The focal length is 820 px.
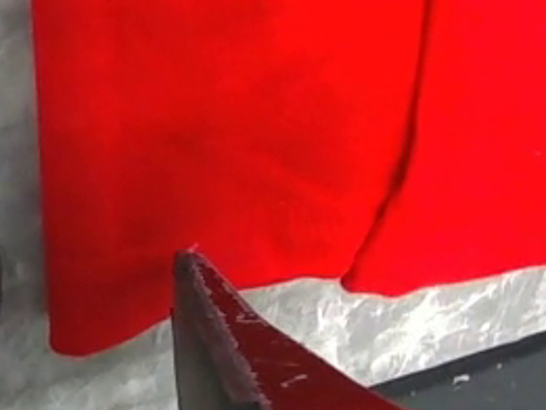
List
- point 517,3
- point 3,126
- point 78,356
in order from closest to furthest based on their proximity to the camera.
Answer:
point 3,126 → point 78,356 → point 517,3

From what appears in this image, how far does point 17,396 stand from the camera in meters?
0.160

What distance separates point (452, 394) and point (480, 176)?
0.225ft

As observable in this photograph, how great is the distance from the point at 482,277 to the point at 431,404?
0.120 ft

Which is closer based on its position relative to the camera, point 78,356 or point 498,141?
point 78,356

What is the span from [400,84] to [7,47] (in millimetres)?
82

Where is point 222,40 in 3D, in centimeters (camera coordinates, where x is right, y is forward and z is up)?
(-0.9, 14.9, 3.0)

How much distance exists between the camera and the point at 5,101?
0.446 feet

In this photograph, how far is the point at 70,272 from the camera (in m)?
0.150

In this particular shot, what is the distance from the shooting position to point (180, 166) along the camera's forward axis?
6.12 inches

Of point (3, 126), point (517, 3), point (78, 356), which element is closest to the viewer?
point (3, 126)

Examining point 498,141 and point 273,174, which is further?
point 498,141

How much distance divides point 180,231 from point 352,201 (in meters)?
0.040

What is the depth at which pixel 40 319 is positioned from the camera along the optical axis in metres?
0.156

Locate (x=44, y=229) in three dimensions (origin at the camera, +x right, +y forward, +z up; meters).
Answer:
(-0.042, 0.145, -0.004)

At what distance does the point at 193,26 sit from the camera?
0.145m

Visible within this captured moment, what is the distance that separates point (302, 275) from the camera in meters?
0.182

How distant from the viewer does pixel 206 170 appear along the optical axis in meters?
0.158

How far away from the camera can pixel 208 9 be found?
14.5 centimetres

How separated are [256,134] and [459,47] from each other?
4.8cm

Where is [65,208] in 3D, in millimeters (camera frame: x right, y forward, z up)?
(-37, 145, -1)
